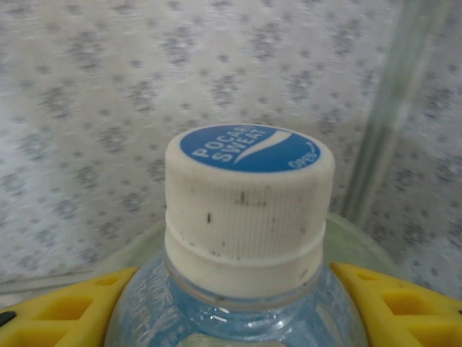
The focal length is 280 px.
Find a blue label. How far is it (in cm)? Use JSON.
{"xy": [240, 147], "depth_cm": 7.2}
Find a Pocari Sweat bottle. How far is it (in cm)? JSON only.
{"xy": [240, 277], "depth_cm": 6.5}
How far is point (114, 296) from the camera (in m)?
0.074
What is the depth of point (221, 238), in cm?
6.3
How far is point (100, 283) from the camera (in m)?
0.079
